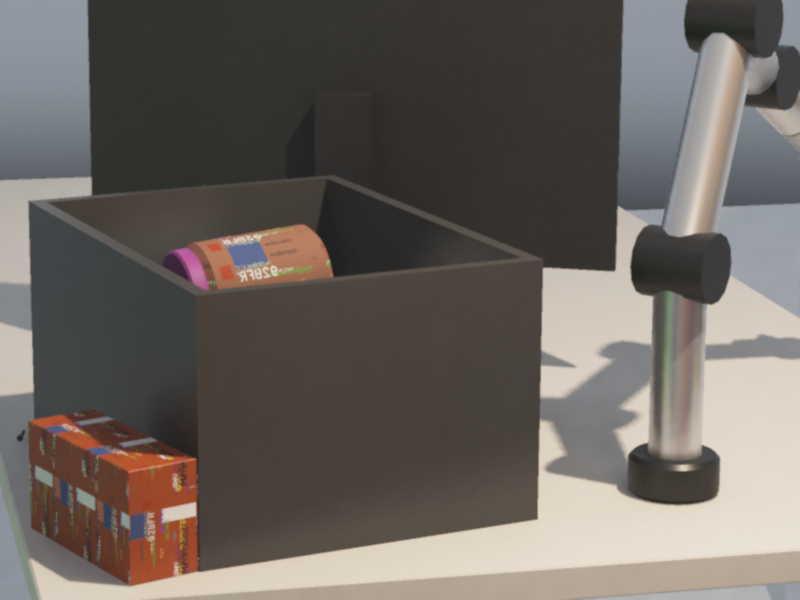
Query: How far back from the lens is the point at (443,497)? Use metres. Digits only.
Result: 2.03
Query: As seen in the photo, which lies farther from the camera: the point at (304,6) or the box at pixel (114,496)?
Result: point at (304,6)
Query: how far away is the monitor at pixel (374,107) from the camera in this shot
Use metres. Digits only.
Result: 2.47
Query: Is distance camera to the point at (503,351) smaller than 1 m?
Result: no
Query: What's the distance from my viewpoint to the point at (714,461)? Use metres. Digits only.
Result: 2.12
